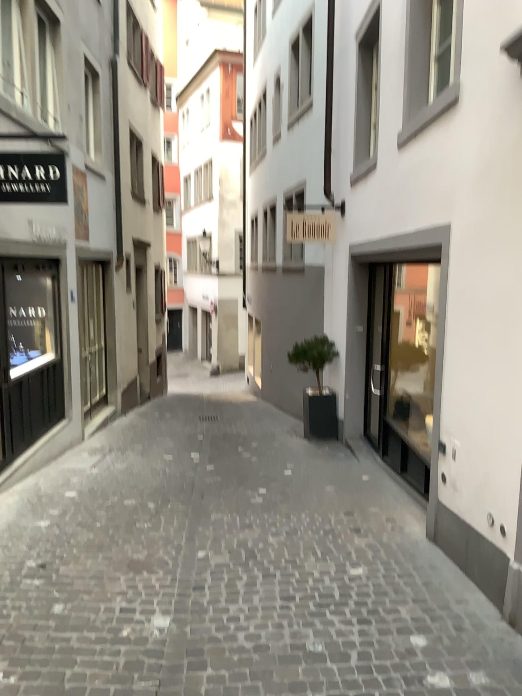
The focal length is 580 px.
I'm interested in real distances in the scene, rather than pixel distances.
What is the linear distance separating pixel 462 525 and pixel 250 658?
1608 mm

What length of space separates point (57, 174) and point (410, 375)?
10.5 feet

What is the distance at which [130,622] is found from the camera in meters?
3.05

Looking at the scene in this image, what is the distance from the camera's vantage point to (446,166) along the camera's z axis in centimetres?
388

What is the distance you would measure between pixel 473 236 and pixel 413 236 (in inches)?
40.2

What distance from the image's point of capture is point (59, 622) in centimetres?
301

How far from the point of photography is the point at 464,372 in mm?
3643

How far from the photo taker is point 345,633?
9.63 ft

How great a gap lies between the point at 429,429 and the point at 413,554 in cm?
89

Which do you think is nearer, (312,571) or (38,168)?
(312,571)

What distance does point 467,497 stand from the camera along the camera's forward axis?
3586mm

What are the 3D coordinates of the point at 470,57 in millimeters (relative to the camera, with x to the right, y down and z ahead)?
(1250, -1734, 3492)

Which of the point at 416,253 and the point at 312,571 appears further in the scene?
the point at 416,253

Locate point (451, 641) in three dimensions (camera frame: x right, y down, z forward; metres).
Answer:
(0.92, 1.44, 2.84)

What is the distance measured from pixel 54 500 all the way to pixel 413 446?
306 centimetres

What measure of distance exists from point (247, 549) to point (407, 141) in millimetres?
3325

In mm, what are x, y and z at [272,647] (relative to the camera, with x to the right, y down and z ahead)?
(48, 1464, 2828)

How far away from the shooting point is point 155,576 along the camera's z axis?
3.62m

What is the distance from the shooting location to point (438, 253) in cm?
409

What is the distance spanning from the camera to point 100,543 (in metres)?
4.10
